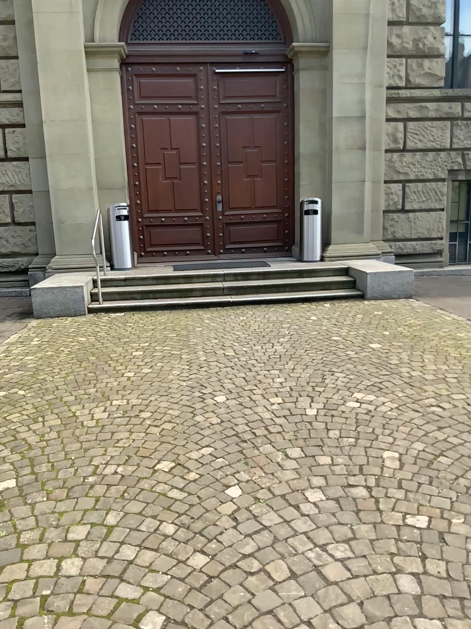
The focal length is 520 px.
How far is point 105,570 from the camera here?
212cm

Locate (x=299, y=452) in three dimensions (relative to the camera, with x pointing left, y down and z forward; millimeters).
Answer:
(-380, 846, 3062)

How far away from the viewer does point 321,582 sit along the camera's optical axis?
204 centimetres

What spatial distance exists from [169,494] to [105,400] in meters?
1.44

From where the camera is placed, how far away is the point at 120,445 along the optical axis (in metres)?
3.20

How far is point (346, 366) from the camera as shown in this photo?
4.59m

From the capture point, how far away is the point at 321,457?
3.00m

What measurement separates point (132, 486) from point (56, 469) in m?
0.50

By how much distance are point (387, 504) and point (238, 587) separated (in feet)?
2.96

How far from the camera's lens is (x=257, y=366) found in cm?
466

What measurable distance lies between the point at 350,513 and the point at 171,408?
1.65 m

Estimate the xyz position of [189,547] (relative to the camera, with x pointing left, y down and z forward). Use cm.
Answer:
(20, 103, 225)

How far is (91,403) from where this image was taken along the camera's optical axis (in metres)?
3.88

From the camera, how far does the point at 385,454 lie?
119 inches

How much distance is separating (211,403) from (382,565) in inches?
75.3

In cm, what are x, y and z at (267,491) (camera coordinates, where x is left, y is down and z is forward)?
(-17, 94, 267)

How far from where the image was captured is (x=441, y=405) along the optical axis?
3736 millimetres

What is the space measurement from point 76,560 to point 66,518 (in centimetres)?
33
